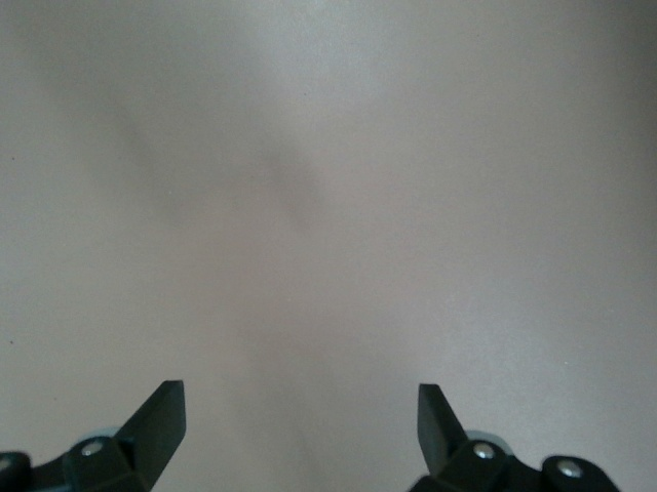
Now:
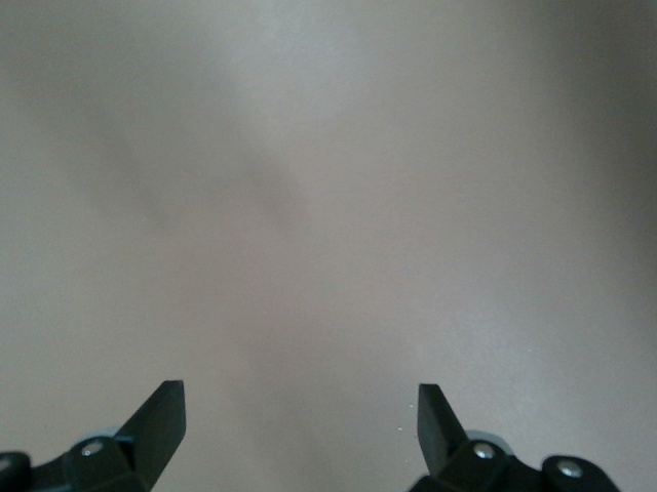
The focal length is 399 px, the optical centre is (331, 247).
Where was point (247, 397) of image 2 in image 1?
[250, 392]
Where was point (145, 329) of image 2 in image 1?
[145, 319]
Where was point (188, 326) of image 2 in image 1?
[190, 318]
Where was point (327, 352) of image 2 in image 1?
[334, 349]
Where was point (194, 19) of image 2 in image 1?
out of view
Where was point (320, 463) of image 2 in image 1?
[322, 462]
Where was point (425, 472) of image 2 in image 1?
on the gripper
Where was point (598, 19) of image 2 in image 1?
out of view
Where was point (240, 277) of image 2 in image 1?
[246, 269]
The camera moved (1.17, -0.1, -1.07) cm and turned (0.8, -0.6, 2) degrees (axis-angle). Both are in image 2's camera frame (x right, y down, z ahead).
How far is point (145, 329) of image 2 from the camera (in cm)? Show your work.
Same point in image 1: (145, 319)
Lens distortion: small
With the camera's turn undone = (145, 319) rotated by (-0.8, 0.6, -2) degrees = (152, 331)
Parallax in x = 152 - 145 = 7 px, too small to triangulate
Estimated depth ≈ 34.0 cm
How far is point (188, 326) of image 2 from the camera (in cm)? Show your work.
Same point in image 1: (190, 318)
Lens distortion: small
With the camera's turn undone = (190, 318) rotated by (-0.8, 0.6, -2) degrees = (197, 328)
Parallax in x = 197 - 188 = 9 px, too small to triangulate
Estimated depth ≈ 33.9 cm
